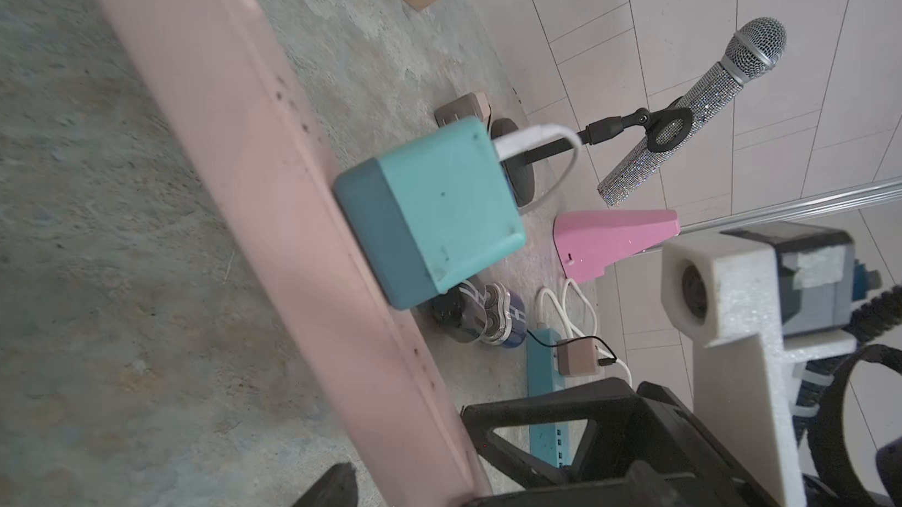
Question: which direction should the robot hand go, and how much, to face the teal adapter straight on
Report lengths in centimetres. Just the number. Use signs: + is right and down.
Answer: (-1.5, -5.5)

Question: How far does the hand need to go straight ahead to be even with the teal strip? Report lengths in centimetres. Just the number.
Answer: 26.5

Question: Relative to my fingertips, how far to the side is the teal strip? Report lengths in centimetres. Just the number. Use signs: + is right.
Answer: +5.9

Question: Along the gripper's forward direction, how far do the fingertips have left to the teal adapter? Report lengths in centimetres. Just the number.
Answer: 2.9

